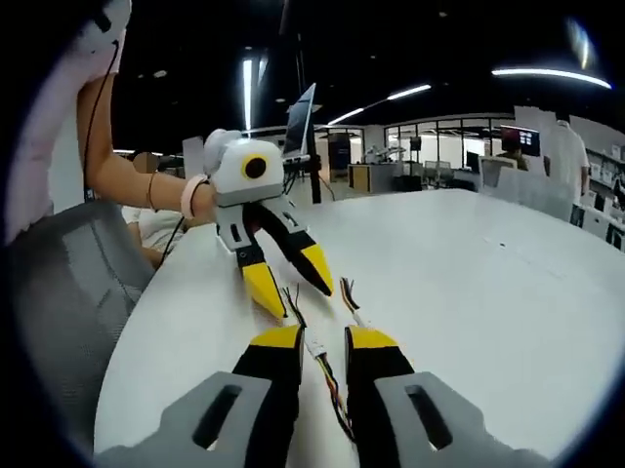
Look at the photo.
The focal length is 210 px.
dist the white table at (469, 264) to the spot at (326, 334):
22 cm
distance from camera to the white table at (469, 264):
24 cm
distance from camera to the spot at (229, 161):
18 cm
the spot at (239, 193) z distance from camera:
20 cm
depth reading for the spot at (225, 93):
333 cm
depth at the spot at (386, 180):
497 cm
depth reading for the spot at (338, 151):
569 cm
